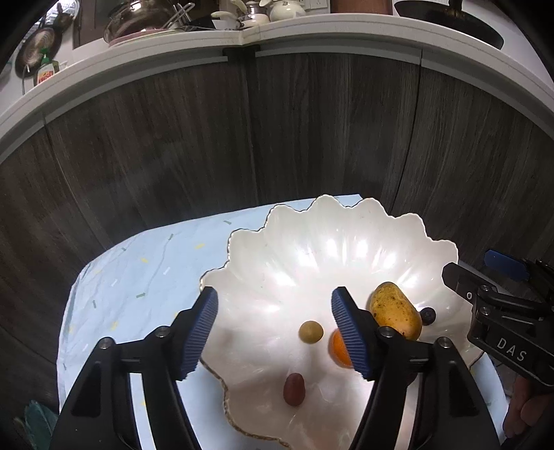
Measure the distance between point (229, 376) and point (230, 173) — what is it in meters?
0.488

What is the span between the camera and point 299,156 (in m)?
0.457

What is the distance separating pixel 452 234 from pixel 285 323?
34.3 cm

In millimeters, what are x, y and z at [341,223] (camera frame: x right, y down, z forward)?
(86, -14, 261)

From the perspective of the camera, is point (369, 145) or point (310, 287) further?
point (369, 145)

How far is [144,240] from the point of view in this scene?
0.315 m

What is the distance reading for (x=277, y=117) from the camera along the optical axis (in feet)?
1.408

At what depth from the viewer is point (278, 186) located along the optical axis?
22.17 inches

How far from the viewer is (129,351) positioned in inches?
2.40

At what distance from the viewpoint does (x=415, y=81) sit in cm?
20.3

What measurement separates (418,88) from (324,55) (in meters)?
0.173

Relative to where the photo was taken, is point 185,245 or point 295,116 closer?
point 185,245

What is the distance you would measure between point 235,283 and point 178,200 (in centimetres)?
32.6

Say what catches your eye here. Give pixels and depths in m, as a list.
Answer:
- shell dish (346, 242): 0.262 m

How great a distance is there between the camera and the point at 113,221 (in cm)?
33.7

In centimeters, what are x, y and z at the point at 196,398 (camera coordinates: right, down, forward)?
(-7.7, 16.2, 15.4)

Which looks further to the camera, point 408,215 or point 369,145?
point 369,145

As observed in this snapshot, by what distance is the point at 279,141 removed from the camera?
468 millimetres
